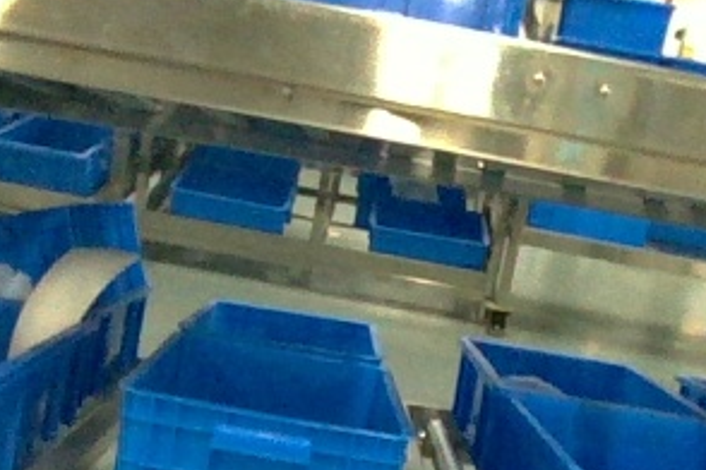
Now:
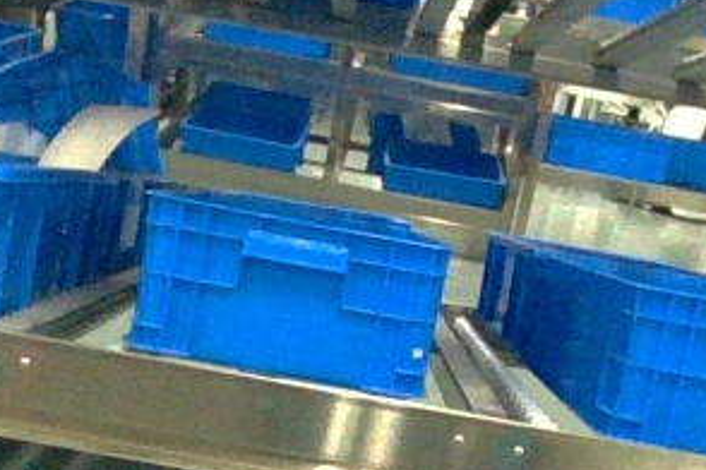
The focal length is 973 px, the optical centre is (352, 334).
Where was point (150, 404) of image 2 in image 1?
out of view
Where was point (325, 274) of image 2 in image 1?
[289, 465]
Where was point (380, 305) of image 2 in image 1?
out of view
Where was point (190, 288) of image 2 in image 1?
out of view
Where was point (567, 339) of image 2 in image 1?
out of view
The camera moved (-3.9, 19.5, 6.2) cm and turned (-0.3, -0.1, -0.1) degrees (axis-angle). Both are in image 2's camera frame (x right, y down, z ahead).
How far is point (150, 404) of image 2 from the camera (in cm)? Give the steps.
Same point in image 1: out of view, so can't triangulate
Depth ≈ 91.8 cm
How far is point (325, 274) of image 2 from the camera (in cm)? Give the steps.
Same point in image 1: (289, 465)
Lens distortion: small
Corrected for the turn = (289, 465) rotated by (0.3, 0.1, 0.1) degrees = (291, 460)
Shift in y = 460 − 274 = 186 px
Pixels from centre = 460 − 334 = 126 px
Depth = (focal length × move down − pixels from centre × move ahead) ÷ shift = (973 × 19.5 − 126 × 6.2) ÷ 186 = (18973.5 − 781.2) ÷ 186 = 18192.3 ÷ 186 = 97.8 cm
